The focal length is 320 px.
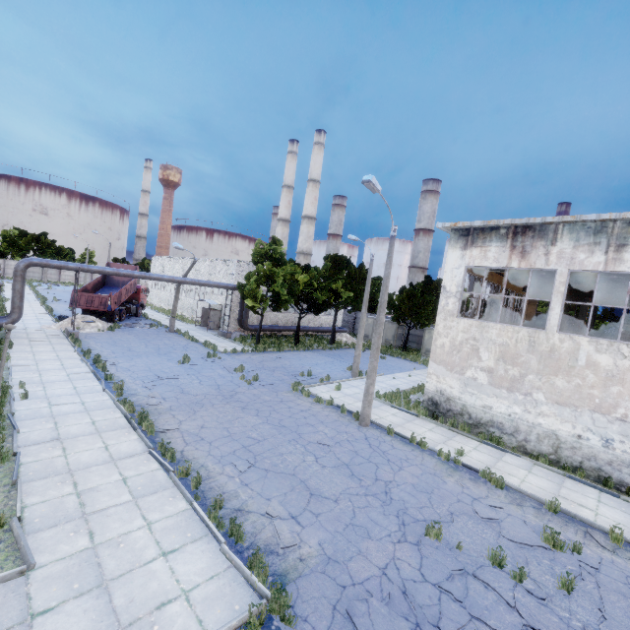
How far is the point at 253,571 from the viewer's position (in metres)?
6.26

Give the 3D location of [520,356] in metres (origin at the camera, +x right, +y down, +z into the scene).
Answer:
(9.05, 1.84, 13.89)

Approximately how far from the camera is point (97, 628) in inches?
193

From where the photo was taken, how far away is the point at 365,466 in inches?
426

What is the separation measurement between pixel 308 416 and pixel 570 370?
10974 millimetres

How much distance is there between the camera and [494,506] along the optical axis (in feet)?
31.0

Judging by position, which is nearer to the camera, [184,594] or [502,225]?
[184,594]

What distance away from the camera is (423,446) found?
41.9 feet

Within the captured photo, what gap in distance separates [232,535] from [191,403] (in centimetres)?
805

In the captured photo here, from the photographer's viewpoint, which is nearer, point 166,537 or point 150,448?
point 166,537

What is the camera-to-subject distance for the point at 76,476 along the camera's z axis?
27.1 feet

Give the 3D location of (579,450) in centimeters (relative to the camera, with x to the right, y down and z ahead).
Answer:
(1037, 531, 1236)

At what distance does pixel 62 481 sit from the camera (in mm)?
8016

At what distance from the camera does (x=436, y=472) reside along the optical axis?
36.4ft

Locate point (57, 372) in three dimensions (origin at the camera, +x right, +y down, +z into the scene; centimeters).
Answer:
(-1270, 284, 1555)

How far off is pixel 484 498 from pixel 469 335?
7652 mm

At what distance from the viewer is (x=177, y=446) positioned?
34.1 ft

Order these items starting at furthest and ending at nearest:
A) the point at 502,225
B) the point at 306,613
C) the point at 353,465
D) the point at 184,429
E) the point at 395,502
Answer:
the point at 502,225 → the point at 184,429 → the point at 353,465 → the point at 395,502 → the point at 306,613

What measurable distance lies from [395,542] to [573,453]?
381 inches

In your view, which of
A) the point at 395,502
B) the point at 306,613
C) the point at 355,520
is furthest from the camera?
the point at 395,502

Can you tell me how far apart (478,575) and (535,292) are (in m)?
25.7

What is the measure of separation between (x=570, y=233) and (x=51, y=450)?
19.9m

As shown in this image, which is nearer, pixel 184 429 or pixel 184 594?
pixel 184 594
